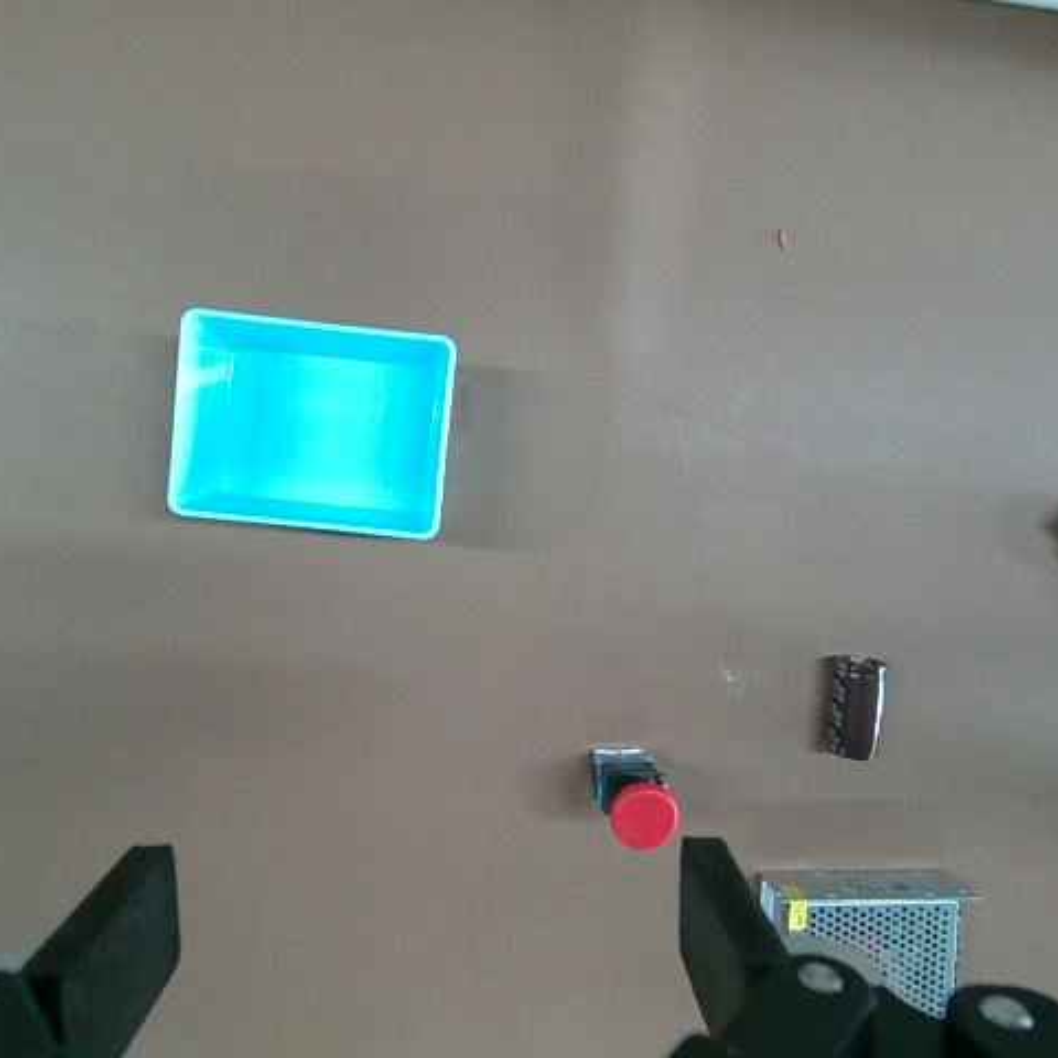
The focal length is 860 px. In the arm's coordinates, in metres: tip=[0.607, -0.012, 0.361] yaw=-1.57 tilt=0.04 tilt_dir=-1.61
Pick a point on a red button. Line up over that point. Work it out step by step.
Red button: pixel (644, 816)
Going straight down, the gripper lands at: (445, 586)
Gap right in the picture ≈ 0.109 m
Gap up in the picture ≈ -0.120 m
Picture right, in the arm's axes = (cos(yaw), sin(yaw)) = (cos(-1.57), sin(-1.57)) = (0.001, -1.000)
Picture up, in the arm's axes = (-sin(yaw), cos(yaw)) = (1.000, 0.001)
Move = gap right × picture right + gap up × picture up = 0.109 × (0.001, -1.000) + (-0.120) × (1.000, 0.001) = (-0.120, -0.109) m
New position = tip + move = (0.607, -0.012) + (-0.120, -0.109) = (0.487, -0.121) m
Length of the move = √((-0.120)² + (-0.109)²) = 0.162 m
Lined up already (within 0.02 m)? 0.162 ≥ 0.02, so no
